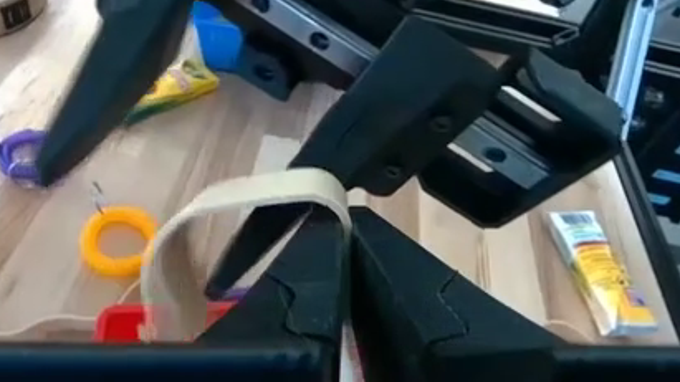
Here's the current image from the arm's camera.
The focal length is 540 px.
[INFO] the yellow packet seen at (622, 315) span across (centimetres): 3.2
